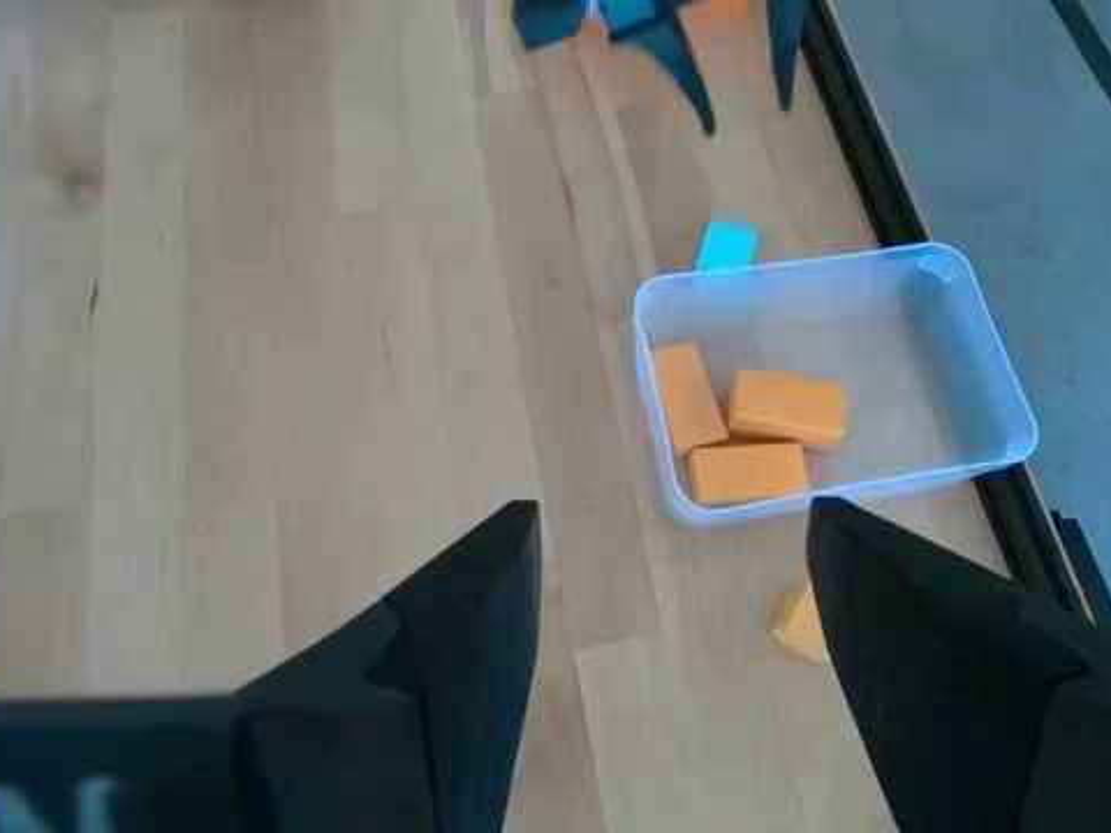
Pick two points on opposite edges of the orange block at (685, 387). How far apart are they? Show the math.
True span ≈ 6.0 cm
Edges: (675, 346), (700, 445)
Span in pixels = √((700 - 675)² + (445 - 346)²) = 102 px
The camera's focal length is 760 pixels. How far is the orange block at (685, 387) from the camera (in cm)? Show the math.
Distance = focal length × true span / span in pixels = 760 × 6.0 / 102 = 44.7 cm
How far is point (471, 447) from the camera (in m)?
0.423
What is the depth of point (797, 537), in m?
0.415
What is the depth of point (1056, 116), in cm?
161.6
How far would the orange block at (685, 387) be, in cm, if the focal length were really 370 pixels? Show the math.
Distance = focal length × true span / span in pixels = 370 × 6.0 / 102 = 21.8 cm
